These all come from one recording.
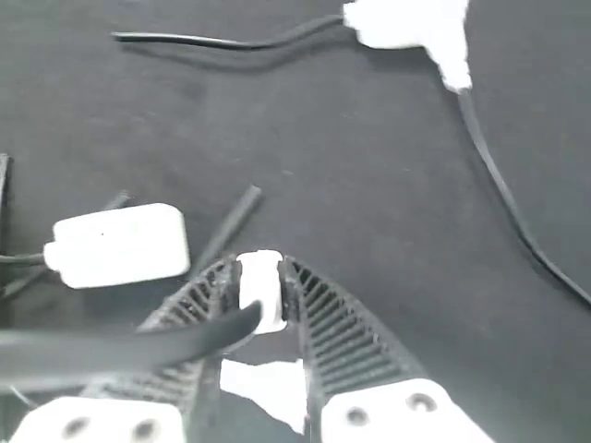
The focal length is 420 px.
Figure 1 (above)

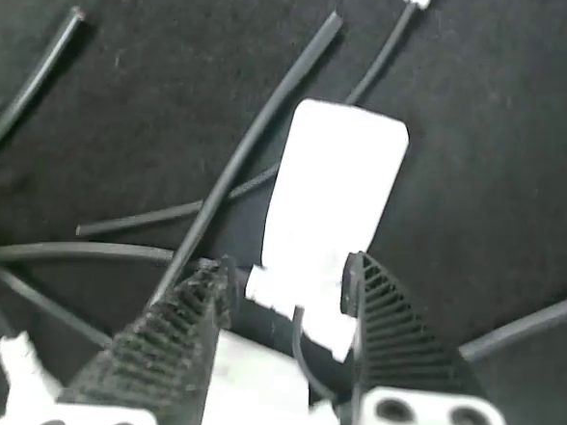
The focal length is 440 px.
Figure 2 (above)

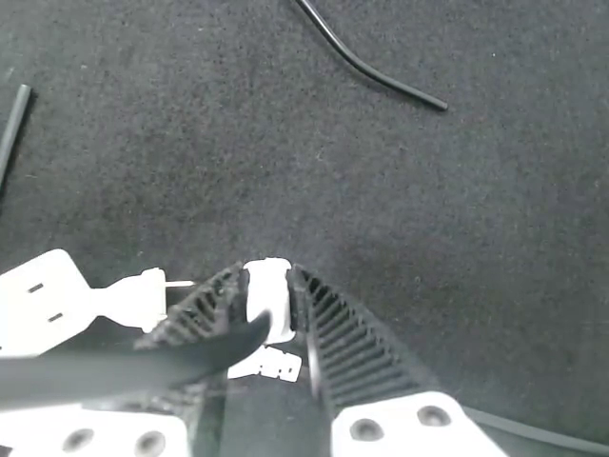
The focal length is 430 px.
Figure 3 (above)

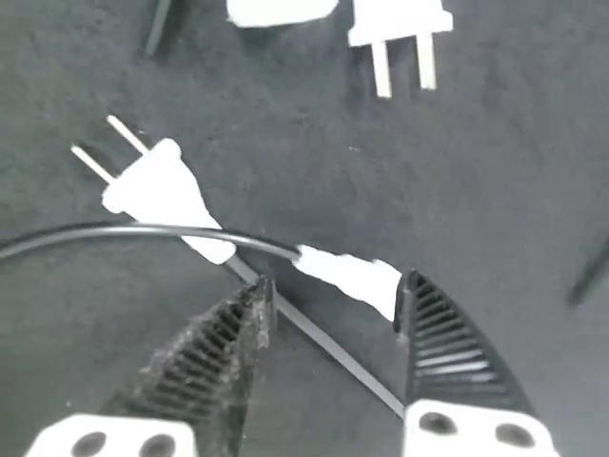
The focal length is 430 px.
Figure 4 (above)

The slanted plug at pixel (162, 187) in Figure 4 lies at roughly 0.131 metres from the camera.
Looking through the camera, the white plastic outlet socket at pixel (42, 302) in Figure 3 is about 0.168 metres away.
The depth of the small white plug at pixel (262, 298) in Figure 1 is 0.121 metres.
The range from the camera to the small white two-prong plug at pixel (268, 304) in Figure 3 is 0.127 metres.
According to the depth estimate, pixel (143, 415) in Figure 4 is 0.078 metres from the camera.
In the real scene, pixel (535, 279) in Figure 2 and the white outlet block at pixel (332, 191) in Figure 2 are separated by 0.079 metres, point to point.
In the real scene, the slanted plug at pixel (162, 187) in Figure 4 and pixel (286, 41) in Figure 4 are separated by 0.056 metres, point to point.
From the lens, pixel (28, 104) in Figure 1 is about 0.220 metres away.
